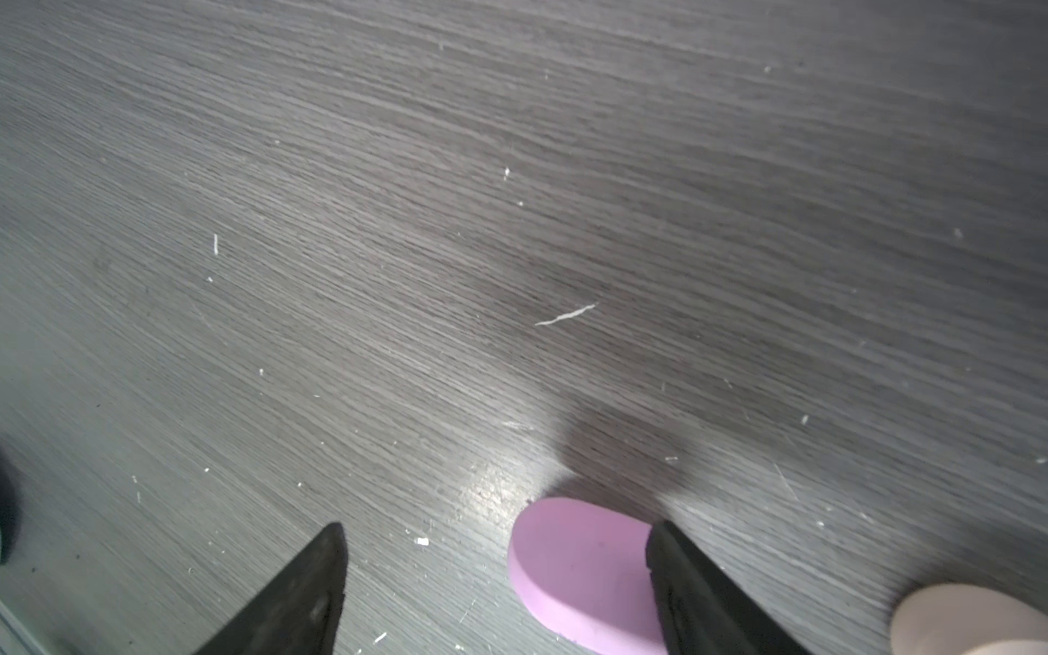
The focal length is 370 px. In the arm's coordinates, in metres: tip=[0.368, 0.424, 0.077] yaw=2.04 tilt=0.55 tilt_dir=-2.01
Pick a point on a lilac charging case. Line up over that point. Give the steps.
Lilac charging case: at (580, 578)
Going straight down, the gripper lands at: (548, 459)
Gap right in the image ≈ 0.017 m
Gap up in the image ≈ -0.019 m
Image right, in the arm's axes = (cos(yaw), sin(yaw)) = (cos(2.04), sin(2.04)) = (-0.452, 0.892)
Image up, in the arm's axes = (-sin(yaw), cos(yaw)) = (-0.892, -0.452)
Move = gap right * image right + gap up * image up = 0.017 * (-0.452, 0.892) + (-0.019) * (-0.892, -0.452) = (0.009, 0.024) m
Goal = tip + move = (0.368, 0.424) + (0.009, 0.024) = (0.377, 0.448) m
Distance to move = sqrt(0.009^2 + 0.024^2) = 0.026 m
Lined up before moving (within 0.02 m)? 0.026 >= 0.02, so no
